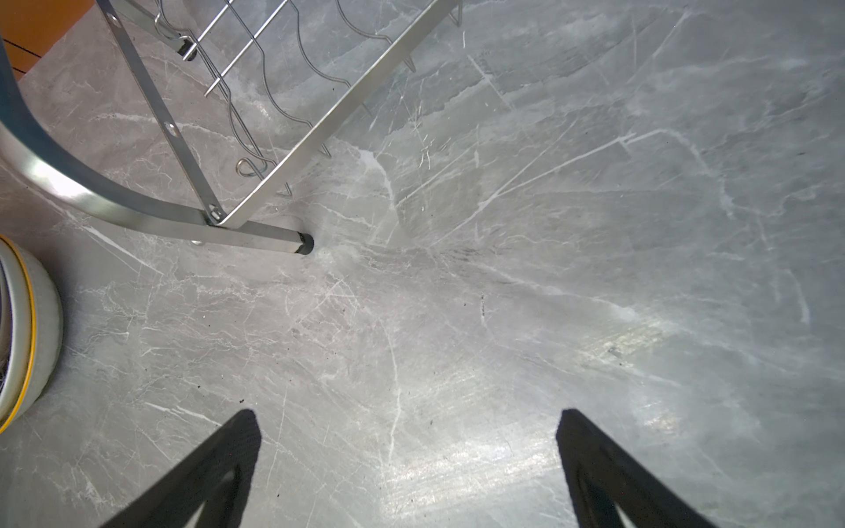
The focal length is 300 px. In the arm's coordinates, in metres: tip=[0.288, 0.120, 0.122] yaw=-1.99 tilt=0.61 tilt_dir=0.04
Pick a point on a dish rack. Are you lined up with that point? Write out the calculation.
Dish rack: pixel (71, 182)
Going straight down, the gripper lands at: (464, 350)
Error right in the image ≈ -0.132 m
Error up in the image ≈ 0.078 m
Image right, in the arm's axes = (cos(yaw), sin(yaw)) = (cos(-1.99), sin(-1.99)) = (-0.407, -0.913)
Image up, in the arm's axes = (-sin(yaw), cos(yaw)) = (0.913, -0.407)
Move = error right × image right + error up × image up = -0.132 × (-0.407, -0.913) + 0.078 × (0.913, -0.407) = (0.125, 0.089) m
Target = tip + move = (0.288, 0.120) + (0.125, 0.089) = (0.413, 0.209) m
Length of the move = √(0.125² + 0.089²) = 0.153 m
Lined up (within 0.02 m)? 0.153 ≥ 0.02, so no
